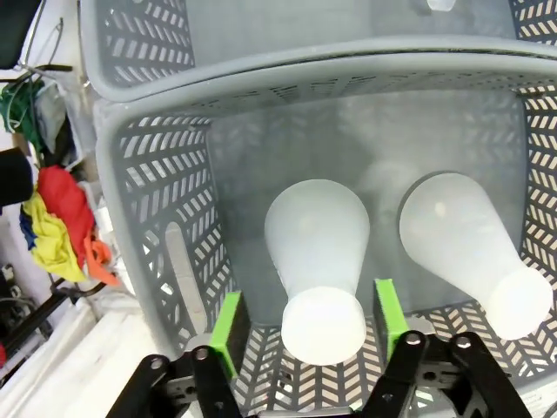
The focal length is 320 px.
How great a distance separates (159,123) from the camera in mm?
170

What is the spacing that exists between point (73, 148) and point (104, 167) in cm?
123.7

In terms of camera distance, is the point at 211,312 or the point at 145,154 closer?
the point at 145,154

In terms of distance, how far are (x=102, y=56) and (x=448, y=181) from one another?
0.247 m

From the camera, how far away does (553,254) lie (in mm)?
196

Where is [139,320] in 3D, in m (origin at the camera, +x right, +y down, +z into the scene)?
(-0.695, 0.521, 1.392)

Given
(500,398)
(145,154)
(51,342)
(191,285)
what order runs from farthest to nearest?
(51,342), (191,285), (145,154), (500,398)

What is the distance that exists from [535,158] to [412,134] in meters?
0.121

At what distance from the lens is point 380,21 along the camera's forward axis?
0.669ft

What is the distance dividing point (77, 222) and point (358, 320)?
1.260 m

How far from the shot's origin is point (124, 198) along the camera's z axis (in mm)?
145

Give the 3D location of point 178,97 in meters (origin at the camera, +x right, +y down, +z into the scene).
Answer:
(-0.042, -0.048, 0.120)

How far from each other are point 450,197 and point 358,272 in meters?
0.101

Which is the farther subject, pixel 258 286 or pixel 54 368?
pixel 54 368

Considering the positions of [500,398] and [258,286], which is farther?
[258,286]

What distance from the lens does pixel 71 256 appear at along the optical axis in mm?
1058

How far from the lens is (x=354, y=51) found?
0.108 m

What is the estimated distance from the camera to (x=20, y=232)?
4.677 feet

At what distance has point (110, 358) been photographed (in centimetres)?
109.0

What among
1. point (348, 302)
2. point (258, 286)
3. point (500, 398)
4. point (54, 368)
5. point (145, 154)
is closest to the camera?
point (500, 398)

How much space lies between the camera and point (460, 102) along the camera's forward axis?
21.6 cm

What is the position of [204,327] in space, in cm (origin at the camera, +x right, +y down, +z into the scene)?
(-5.5, 8.1, 21.2)

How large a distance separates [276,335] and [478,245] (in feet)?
0.652
